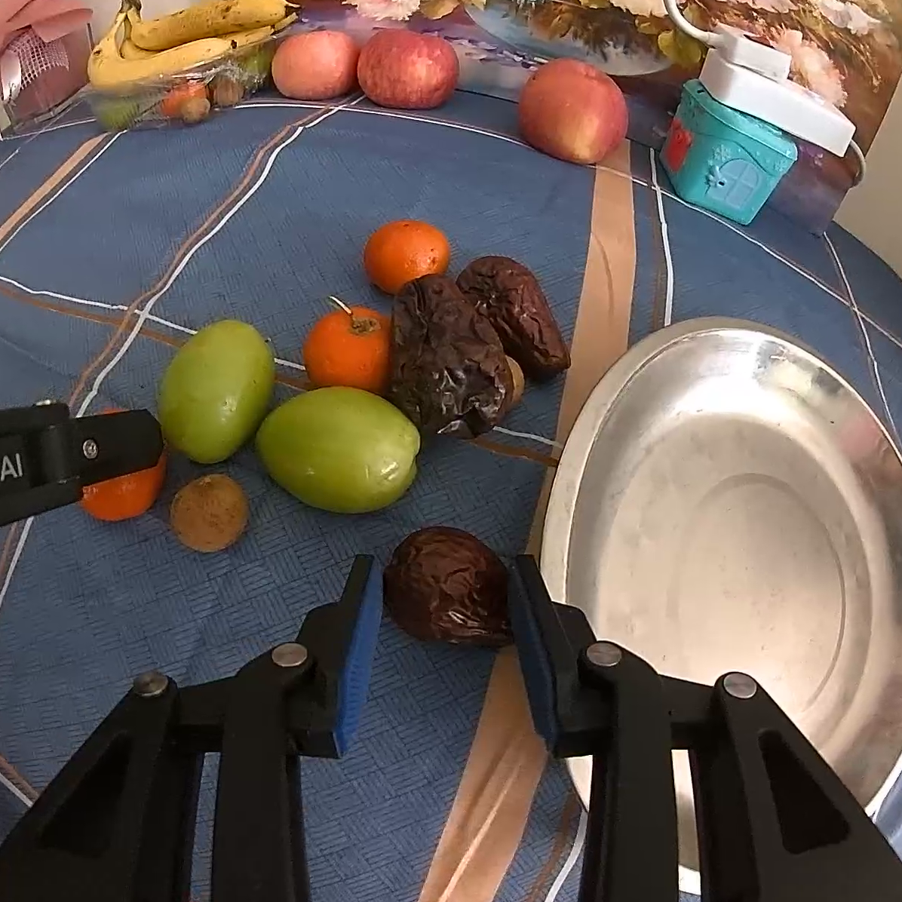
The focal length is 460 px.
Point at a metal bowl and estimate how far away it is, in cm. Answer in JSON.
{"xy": [744, 535], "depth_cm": 16.1}
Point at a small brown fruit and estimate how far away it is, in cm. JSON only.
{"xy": [210, 513], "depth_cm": 12.7}
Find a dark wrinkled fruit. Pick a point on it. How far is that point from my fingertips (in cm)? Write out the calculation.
Where the fingertips would meet: at (444, 576), depth ~ 12.9 cm
Dark wrinkled fruit: at (448, 596), depth ~ 11.6 cm
Forward = object depth - fingertip depth = 11.6 - 12.9 = -1.3 cm
Right of the fingertips ~ 0.1 cm
Down from the fingertips ~ 0.2 cm
Distance = sqrt(forward**2 + right**2 + down**2) = sqrt((-1.3)**2 + 0.1**2 + 0.2**2) = 1.3 cm
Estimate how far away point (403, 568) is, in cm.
12.3
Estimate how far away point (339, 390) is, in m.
0.139
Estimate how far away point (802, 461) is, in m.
0.176
